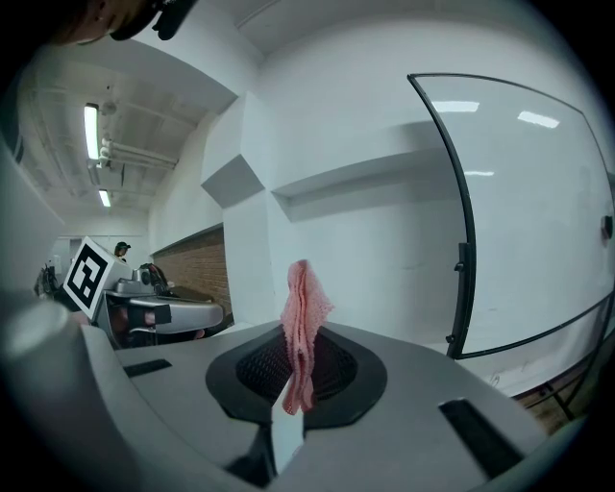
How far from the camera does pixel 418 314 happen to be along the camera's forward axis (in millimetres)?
534

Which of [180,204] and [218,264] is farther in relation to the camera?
[180,204]

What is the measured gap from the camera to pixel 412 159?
0.449 meters

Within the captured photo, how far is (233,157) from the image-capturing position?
21.98 inches

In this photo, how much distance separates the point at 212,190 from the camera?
734 mm

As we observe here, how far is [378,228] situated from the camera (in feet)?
2.013

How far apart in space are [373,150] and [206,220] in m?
1.285

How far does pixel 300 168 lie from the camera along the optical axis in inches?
23.63

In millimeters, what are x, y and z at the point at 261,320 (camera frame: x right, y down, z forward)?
(-246, 387, 706)

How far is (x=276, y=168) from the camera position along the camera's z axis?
2.162 feet

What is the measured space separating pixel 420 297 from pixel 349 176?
632mm

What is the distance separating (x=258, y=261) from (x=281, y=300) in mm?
219

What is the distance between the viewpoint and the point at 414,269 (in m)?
0.546

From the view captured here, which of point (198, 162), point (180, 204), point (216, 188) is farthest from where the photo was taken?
point (180, 204)

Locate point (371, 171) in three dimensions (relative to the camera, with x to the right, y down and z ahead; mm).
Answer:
(275, -332, 561)

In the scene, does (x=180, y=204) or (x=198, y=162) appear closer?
(x=198, y=162)

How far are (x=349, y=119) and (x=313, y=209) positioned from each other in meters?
0.461

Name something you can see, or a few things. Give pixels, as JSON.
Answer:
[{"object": "cloth", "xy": [303, 322]}]
